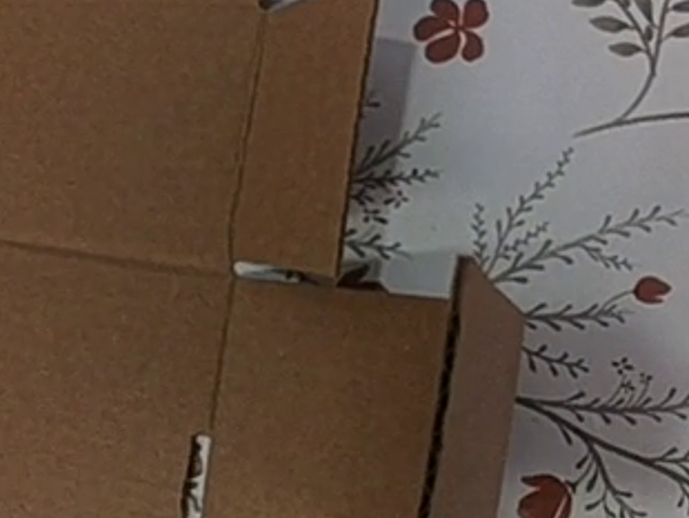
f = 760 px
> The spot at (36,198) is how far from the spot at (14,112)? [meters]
Around 0.024 m, point to point.
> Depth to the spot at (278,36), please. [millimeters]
Roughly 157 mm.
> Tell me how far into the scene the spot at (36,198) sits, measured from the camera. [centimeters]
It's roughly 17.1 cm from the lens.
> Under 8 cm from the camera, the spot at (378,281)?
No.
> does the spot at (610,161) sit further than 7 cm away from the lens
Yes.
